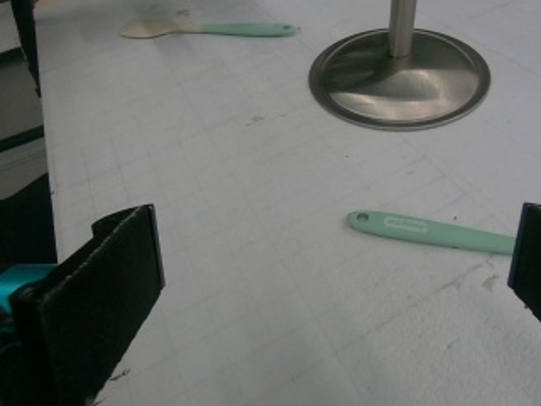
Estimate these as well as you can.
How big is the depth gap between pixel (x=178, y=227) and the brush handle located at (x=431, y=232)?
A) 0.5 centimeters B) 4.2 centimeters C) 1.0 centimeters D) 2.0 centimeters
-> B)
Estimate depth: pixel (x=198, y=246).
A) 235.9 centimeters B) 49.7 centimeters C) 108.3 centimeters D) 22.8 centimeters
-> D)
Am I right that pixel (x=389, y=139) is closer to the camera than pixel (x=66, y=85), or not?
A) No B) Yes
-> B)
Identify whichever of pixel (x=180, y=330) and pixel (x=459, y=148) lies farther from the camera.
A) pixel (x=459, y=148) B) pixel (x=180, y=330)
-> A)
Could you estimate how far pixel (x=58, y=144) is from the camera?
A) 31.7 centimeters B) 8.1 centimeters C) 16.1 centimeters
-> A)
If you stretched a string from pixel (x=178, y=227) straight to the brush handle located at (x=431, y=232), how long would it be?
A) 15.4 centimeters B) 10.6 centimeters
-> A)
